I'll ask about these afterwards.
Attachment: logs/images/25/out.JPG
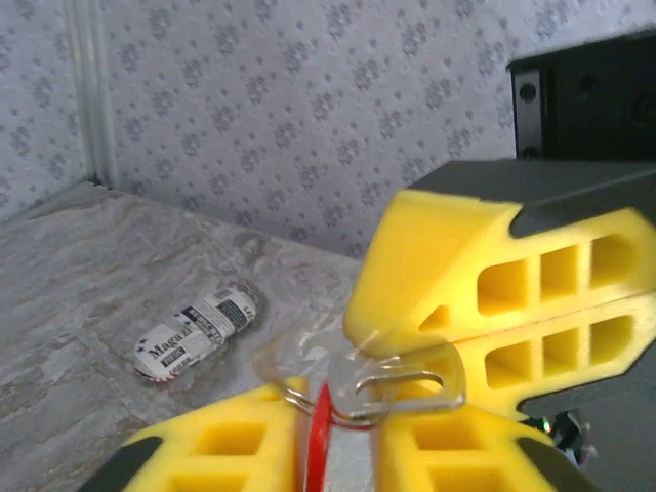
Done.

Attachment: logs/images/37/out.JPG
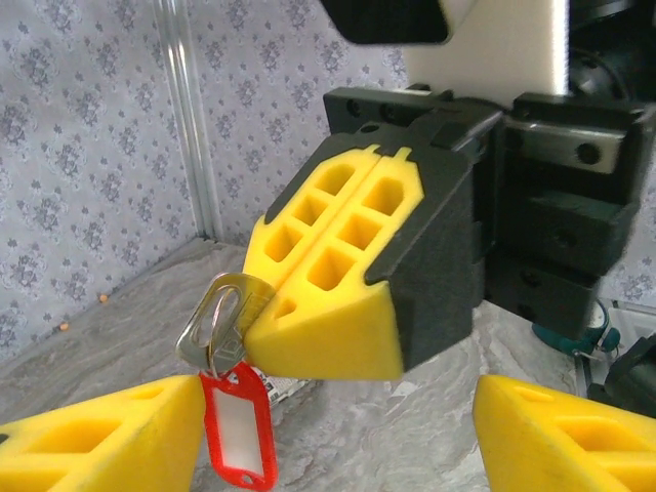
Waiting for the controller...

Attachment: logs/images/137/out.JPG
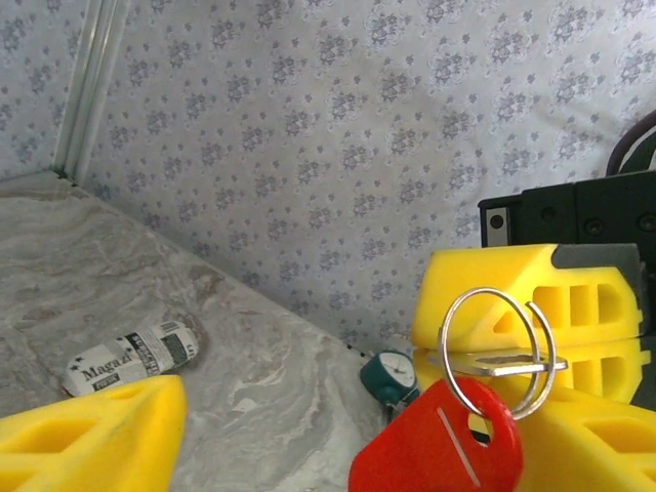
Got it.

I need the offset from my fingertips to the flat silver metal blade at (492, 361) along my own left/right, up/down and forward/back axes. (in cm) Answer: right 3 centimeters, up 1 centimeter and back 0 centimeters
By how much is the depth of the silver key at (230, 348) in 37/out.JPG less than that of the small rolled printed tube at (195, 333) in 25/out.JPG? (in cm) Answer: 37 centimeters
